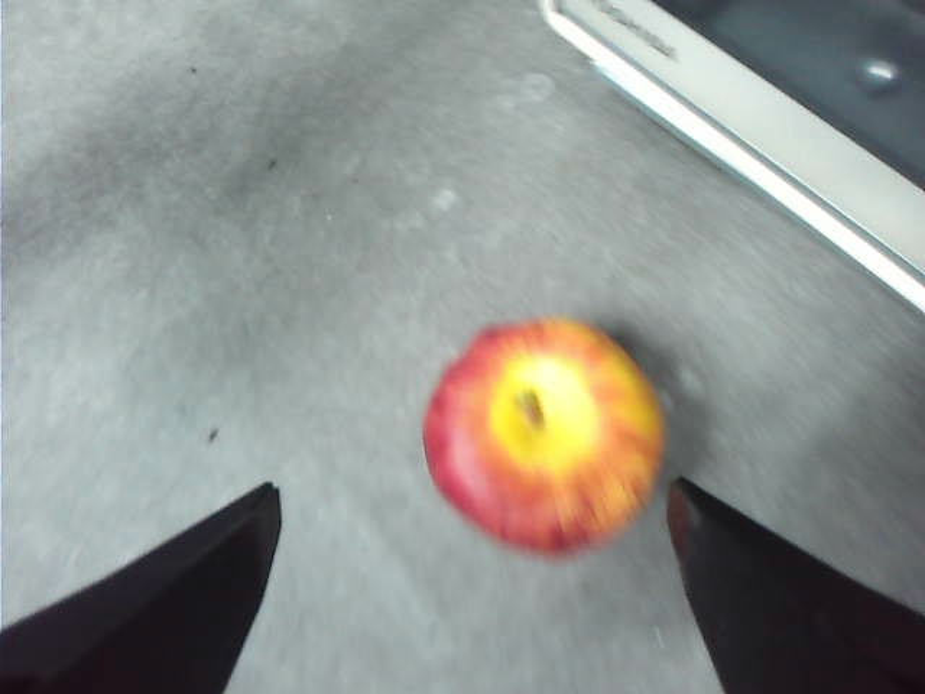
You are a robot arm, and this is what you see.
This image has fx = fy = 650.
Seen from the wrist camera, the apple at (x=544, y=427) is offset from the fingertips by 1.9 cm to the right.
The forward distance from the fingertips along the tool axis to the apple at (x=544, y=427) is 5.8 cm.
